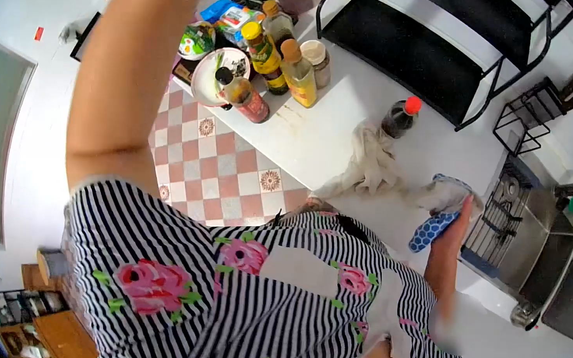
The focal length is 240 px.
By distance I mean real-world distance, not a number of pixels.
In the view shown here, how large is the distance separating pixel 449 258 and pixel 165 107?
2.002 meters

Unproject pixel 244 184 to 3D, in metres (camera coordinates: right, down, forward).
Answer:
(-0.268, 0.037, 1.524)

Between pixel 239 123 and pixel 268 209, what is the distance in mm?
879

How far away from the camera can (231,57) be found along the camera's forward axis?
58.4cm

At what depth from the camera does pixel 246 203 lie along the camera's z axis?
1.530 metres

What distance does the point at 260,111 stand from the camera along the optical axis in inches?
22.66

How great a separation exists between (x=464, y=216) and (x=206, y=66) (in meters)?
0.717

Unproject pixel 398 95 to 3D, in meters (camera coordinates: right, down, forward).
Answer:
(0.300, -0.219, 0.564)

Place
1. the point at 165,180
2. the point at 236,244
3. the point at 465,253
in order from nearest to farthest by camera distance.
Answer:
the point at 236,244, the point at 465,253, the point at 165,180

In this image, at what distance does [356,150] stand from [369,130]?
68mm

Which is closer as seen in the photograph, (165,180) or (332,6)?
(332,6)

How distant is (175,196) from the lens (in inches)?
63.99

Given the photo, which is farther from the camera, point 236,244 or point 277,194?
point 277,194

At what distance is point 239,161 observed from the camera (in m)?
1.546

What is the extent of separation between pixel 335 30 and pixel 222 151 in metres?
1.152

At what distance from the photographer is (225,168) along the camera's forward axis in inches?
60.81

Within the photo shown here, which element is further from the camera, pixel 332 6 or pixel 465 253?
pixel 332 6

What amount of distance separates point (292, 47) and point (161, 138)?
1.638 metres

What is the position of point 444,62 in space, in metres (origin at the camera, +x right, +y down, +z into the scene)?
(0.470, -0.334, 0.535)

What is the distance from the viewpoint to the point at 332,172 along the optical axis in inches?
26.96

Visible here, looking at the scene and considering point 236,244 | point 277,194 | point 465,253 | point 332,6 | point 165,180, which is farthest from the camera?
point 165,180

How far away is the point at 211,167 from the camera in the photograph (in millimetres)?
1574

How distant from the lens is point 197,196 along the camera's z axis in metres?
1.582
